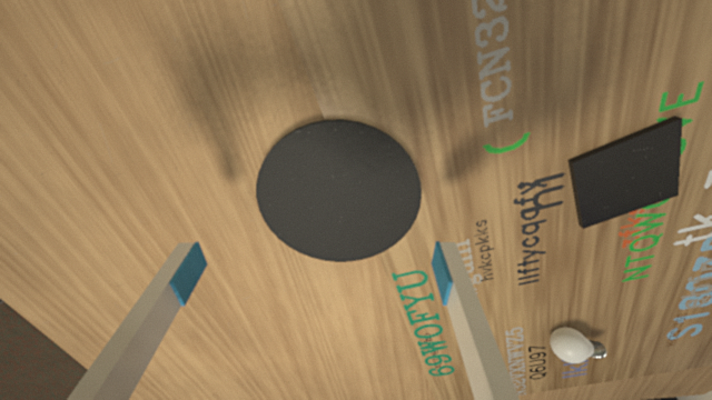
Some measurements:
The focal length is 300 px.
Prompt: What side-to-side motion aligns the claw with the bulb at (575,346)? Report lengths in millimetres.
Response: 174 millimetres to the right

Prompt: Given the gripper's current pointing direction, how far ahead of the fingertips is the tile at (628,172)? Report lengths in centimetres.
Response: About 4.2 centimetres

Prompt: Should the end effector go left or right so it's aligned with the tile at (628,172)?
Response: Right

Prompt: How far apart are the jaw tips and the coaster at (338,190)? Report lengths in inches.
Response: About 1.7 inches

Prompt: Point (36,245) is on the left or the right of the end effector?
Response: Left

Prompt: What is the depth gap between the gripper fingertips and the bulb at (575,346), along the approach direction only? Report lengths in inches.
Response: About 0.9 inches

